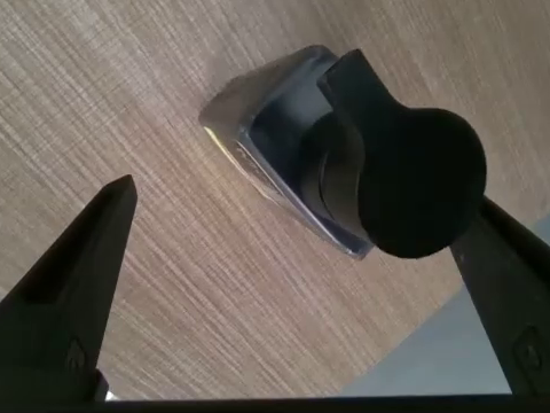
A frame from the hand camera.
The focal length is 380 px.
[request] Identify the one closer to the camera: point x=88, y=34 or point x=363, y=38.
A: point x=363, y=38
B: point x=88, y=34
[reply] B: point x=88, y=34
[request] Identify the one closer to the camera: point x=31, y=132 or point x=220, y=78.
A: point x=220, y=78
B: point x=31, y=132
[reply] B: point x=31, y=132
[request] What's the camera depth reading for point x=178, y=103?
A: 17.3 cm
B: 9.8 cm
C: 5.6 cm
[reply] A: 17.3 cm
